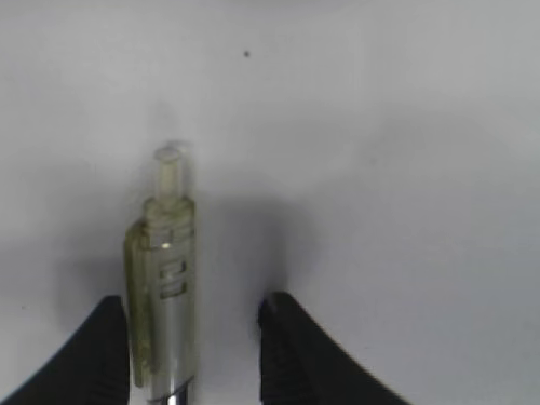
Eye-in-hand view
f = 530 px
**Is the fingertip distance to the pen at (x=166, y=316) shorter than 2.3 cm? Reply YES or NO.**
YES

